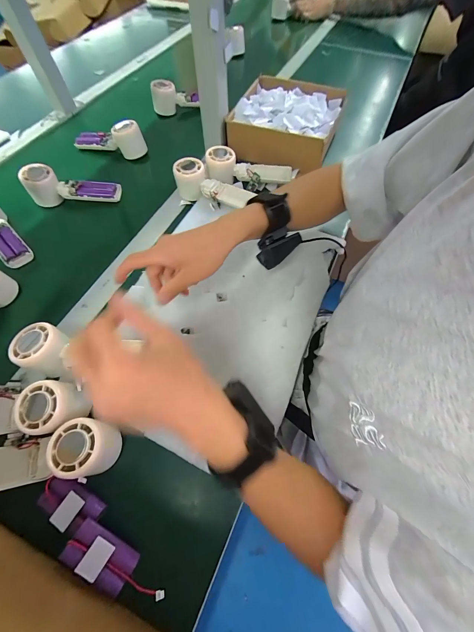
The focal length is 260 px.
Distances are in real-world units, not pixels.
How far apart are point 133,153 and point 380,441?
0.671 m

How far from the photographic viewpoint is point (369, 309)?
0.860ft

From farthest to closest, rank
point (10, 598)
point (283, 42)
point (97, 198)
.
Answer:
1. point (283, 42)
2. point (97, 198)
3. point (10, 598)

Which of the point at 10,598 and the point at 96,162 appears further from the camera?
the point at 96,162

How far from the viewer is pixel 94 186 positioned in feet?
1.636

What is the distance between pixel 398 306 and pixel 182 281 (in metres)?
0.225

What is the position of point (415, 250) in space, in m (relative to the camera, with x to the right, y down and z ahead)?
(0.153, -0.056, 0.224)

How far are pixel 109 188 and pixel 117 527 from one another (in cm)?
53.6

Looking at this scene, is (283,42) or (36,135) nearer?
(36,135)

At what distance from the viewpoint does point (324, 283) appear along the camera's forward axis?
411 mm

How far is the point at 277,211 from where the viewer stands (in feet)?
1.104

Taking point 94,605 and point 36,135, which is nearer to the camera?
point 94,605

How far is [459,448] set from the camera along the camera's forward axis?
14.9 centimetres

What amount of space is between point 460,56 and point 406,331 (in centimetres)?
137.6

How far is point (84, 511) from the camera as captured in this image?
27.2cm

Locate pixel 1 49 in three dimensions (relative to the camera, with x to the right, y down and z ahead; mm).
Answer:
(-990, -1119, 1099)

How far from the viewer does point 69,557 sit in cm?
24.4

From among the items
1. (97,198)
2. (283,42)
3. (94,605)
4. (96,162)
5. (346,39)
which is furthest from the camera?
(283,42)

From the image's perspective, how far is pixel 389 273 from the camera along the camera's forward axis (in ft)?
0.813

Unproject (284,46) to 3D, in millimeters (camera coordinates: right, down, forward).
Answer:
(191, -1091, 1058)

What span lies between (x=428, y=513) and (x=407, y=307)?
0.463 feet

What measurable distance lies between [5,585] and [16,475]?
105 mm

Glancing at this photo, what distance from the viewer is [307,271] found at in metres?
0.417
